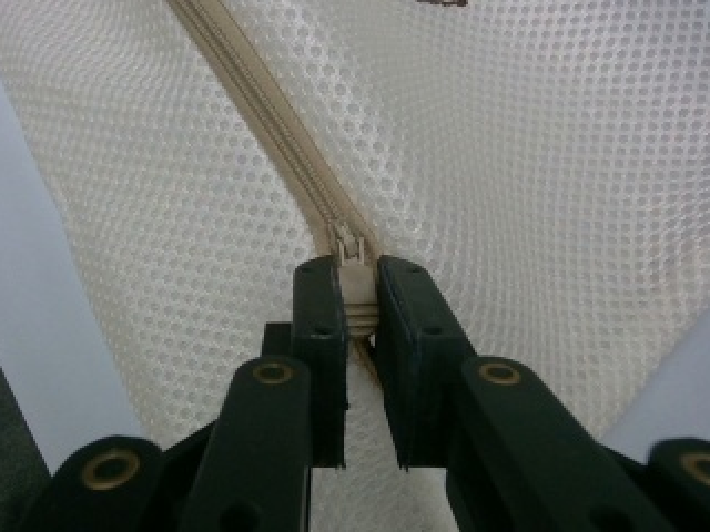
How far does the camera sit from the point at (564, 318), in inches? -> Approximately 5.6 in.
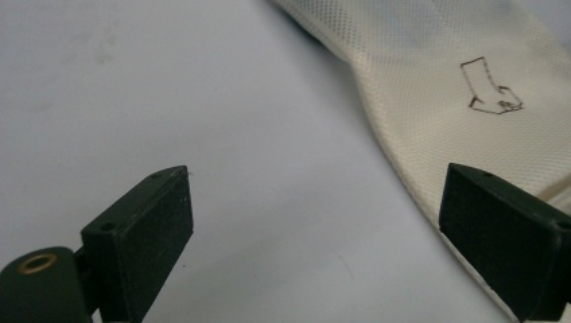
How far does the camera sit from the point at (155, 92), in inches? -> Approximately 8.0 in.
